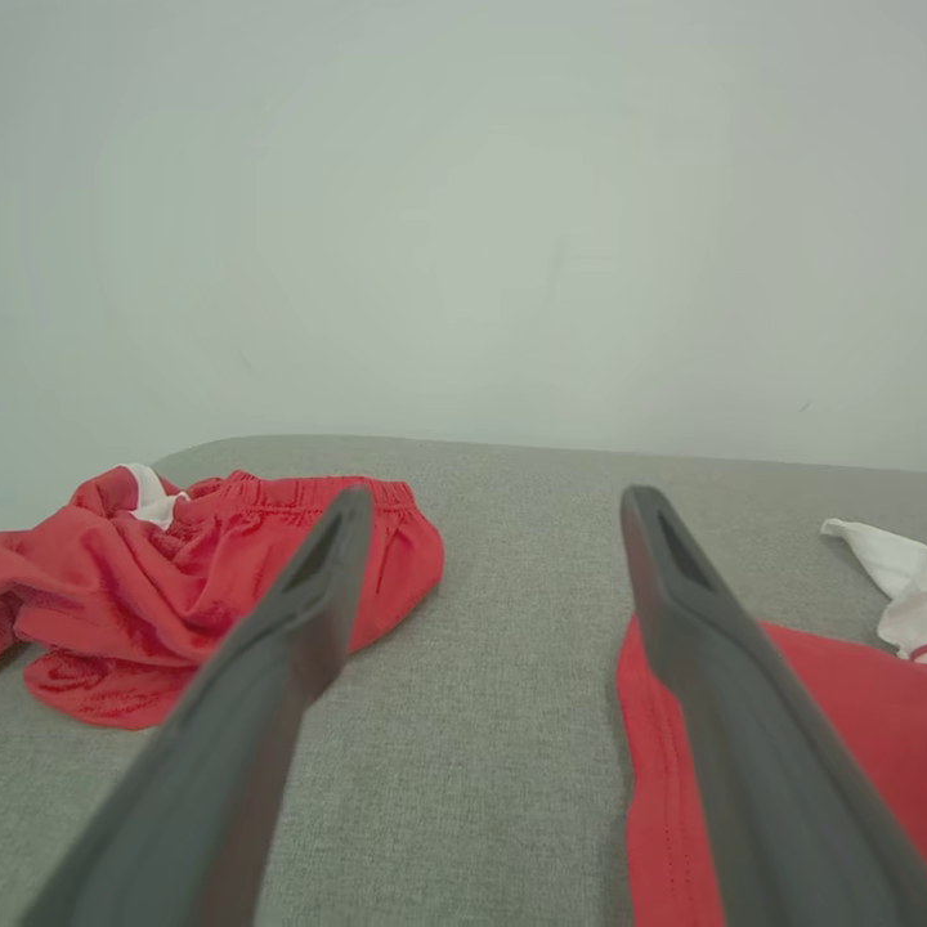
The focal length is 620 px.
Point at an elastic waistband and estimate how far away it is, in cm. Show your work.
Position in the image: (301, 493)
Endpoints: (212, 488), (413, 497)
Apparent span = sqrt((413 - 212)**2 + (497 - 488)**2) = 201 px
True span ~ 10.0 cm
Distance = focal length * true span / apparent span = 620 * 10.0 / 201 = 30.8 cm
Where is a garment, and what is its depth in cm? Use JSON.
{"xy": [130, 581], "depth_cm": 26.0}
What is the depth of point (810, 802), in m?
0.06
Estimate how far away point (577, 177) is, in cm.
56.2
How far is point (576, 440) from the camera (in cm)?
66.9
